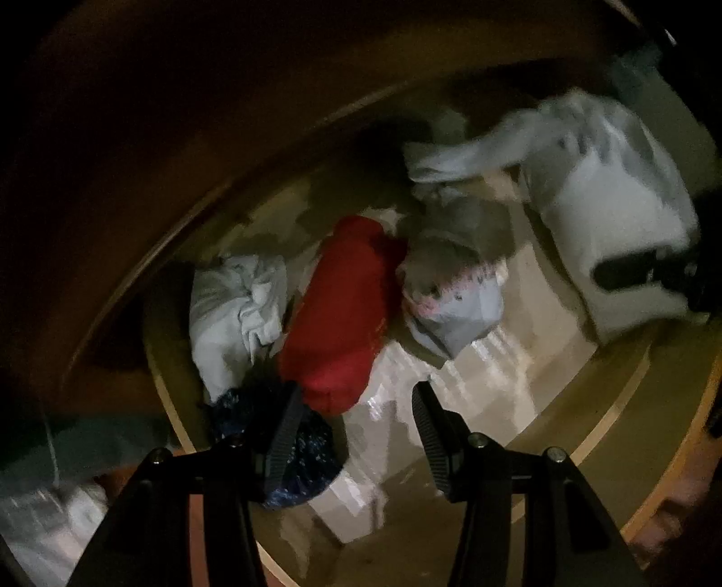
Where in the image can you see a red fabric roll? Answer: <343, 307>
Give me the range from the camera to the surface at <204, 379>. Answer: It's 0.151 meters away.
Please tell me the depth of the surface at <215, 277> as seen from the camera. Answer: I'd say 0.168 meters.
